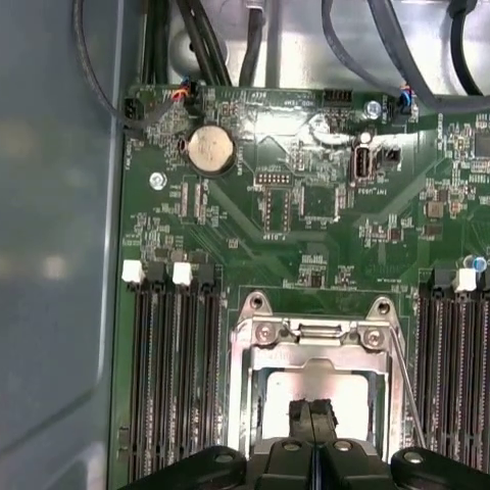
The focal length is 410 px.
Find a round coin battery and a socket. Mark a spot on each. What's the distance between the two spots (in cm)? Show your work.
Round coin battery: pixel (210, 150), depth ~ 17.5 cm
Socket: pixel (312, 338), depth ~ 17.2 cm
Offset in the image plane ~ 9.2 cm
Depth offset = 17.5 - 17.2 = 0.3 cm
Total distance = sqrt(offset in the image plane**2 + depth offset**2) = sqrt(9.2**2 + 0.3**2) = 9.2 cm
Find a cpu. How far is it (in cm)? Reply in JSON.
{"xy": [353, 409], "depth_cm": 17.0}
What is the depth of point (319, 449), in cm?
11.3
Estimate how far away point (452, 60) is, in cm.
18.8
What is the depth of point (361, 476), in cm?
9.2
